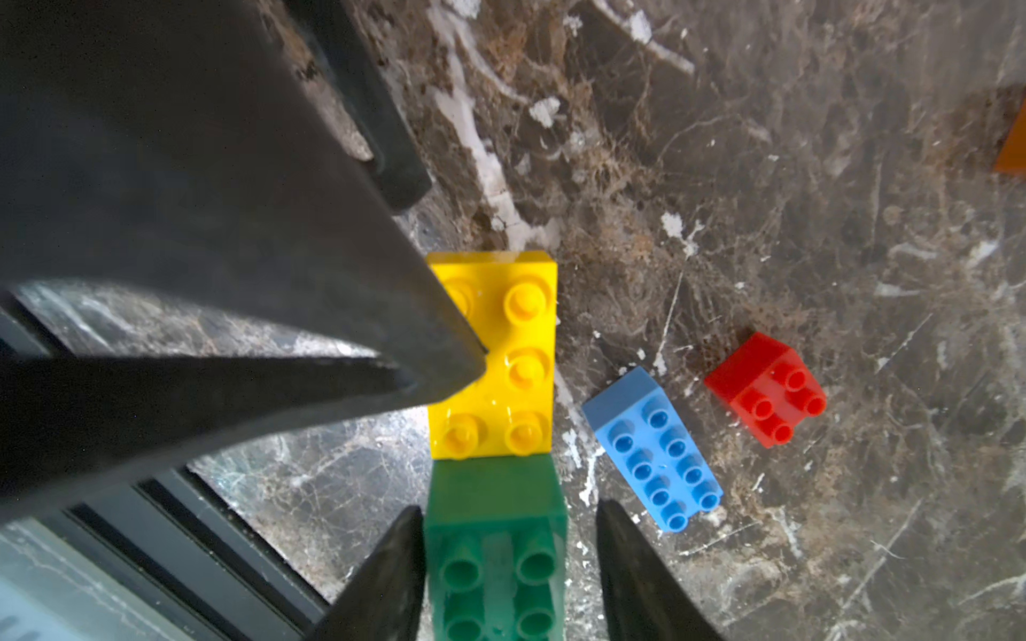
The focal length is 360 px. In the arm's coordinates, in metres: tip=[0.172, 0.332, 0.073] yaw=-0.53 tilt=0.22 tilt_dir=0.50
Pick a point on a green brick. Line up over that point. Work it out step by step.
Green brick: pixel (497, 506)
Spot straight below the gripper: (514, 524)
Offset right in the picture ≈ -0.005 m
Offset up in the picture ≈ 0.014 m
Picture right, in the arm's axes = (cos(yaw), sin(yaw)) = (cos(-0.53), sin(-0.53)) = (0.863, -0.506)
Picture up, in the arm's axes = (-sin(yaw), cos(yaw)) = (0.506, 0.863)
Move = offset right × picture right + offset up × picture up = -0.005 × (0.863, -0.506) + 0.014 × (0.506, 0.863) = (0.003, 0.015) m
Target = tip + move = (0.172, 0.332) + (0.003, 0.015) = (0.175, 0.347) m
Length of the move = √(0.003² + 0.015²) = 0.015 m
Lined up to begin with (within 0.02 m)? 0.015 < 0.02, so yes
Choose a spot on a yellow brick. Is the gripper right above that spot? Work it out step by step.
Yellow brick: pixel (500, 286)
Spot straight below the gripper: (514, 524)
Offset right in the picture ≈ -0.003 m
Offset up in the picture ≈ 0.059 m
Picture right, in the arm's axes = (cos(yaw), sin(yaw)) = (cos(-0.53), sin(-0.53)) = (0.863, -0.506)
Picture up, in the arm's axes = (-sin(yaw), cos(yaw)) = (0.506, 0.863)
Move = offset right × picture right + offset up × picture up = -0.003 × (0.863, -0.506) + 0.059 × (0.506, 0.863) = (0.027, 0.052) m
Target = tip + move = (0.172, 0.332) + (0.027, 0.052) = (0.199, 0.384) m
Length of the move = √(0.027² + 0.052²) = 0.059 m
Lined up (within 0.02 m)? 0.059 ≥ 0.02, so no
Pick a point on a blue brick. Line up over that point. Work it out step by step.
Blue brick: pixel (639, 428)
Spot straight below the gripper: (514, 524)
Offset right in the picture ≈ 0.057 m
Offset up in the picture ≈ -0.004 m
Picture right, in the arm's axes = (cos(yaw), sin(yaw)) = (cos(-0.53), sin(-0.53)) = (0.863, -0.506)
Picture up, in the arm's axes = (-sin(yaw), cos(yaw)) = (0.506, 0.863)
Move = offset right × picture right + offset up × picture up = 0.057 × (0.863, -0.506) + (-0.004) × (0.506, 0.863) = (0.047, -0.032) m
Target = tip + move = (0.172, 0.332) + (0.047, -0.032) = (0.219, 0.300) m
Length of the move = √(0.047² + (-0.032)²) = 0.057 m
Lined up to begin with (within 0.02 m)? 0.057 ≥ 0.02, so no
